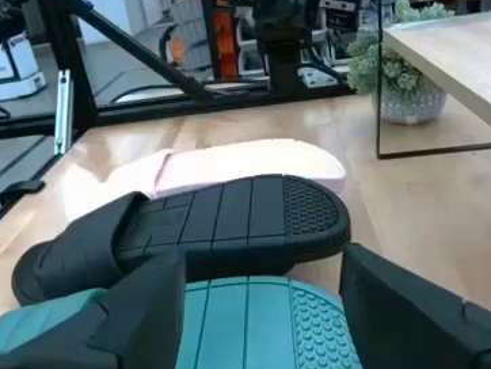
Does the extended centerline of the gripper come within 50 millimeters of the black slide at x=261, y=224?
no
What is the forward (approach-axis) distance from the jaw tips to the black slide at x=261, y=224? Tell me briefly.
Around 176 millimeters forward.
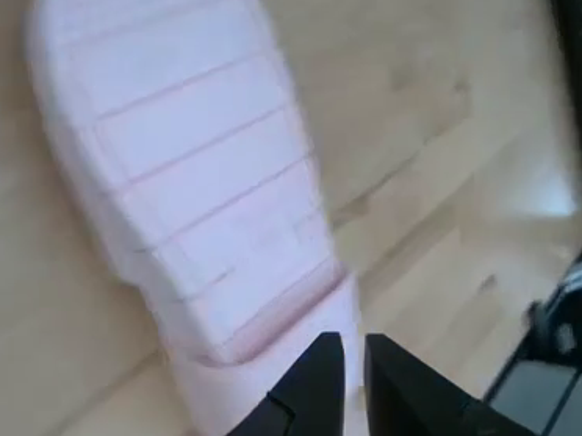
What is the forward (approach-axis) distance from the jaw tips to the pink slide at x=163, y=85? Tell me briefly.
Around 104 millimeters forward.
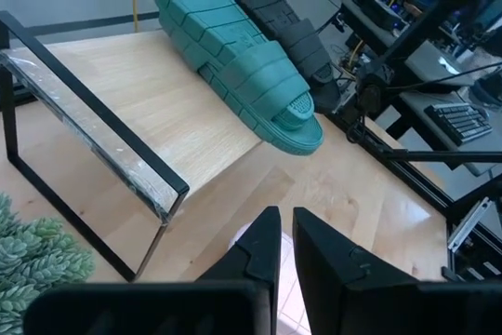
What is the forward (approach-axis) distance from the jaw tips to the black slide at x=287, y=29? Tell me briefly.
Around 343 millimeters forward.
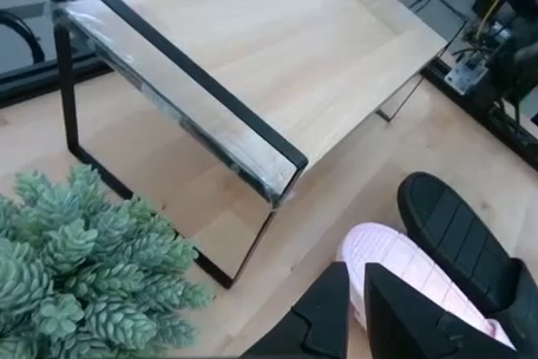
What is the forward (approach-axis) distance from the jaw tips to the pink slide at x=375, y=243? Tell me briefly.
Around 258 millimeters forward.
